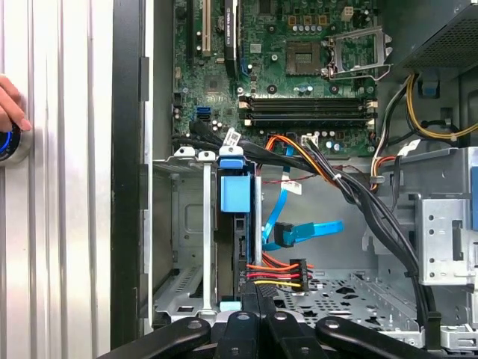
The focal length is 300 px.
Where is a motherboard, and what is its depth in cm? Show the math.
Pixel: (251, 57)
Edge pixels: (174, 75), (371, 79)
Apparent size = sqrt((371 - 174)^2 + (79 - 75)^2) = 197 px
Physical size ≈ 23.6 cm
Depth = focal length * physical size / apparent size = 300 * 23.6 / 197 = 35.9 cm
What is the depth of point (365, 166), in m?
0.359
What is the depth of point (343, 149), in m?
0.354
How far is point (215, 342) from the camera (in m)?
0.111
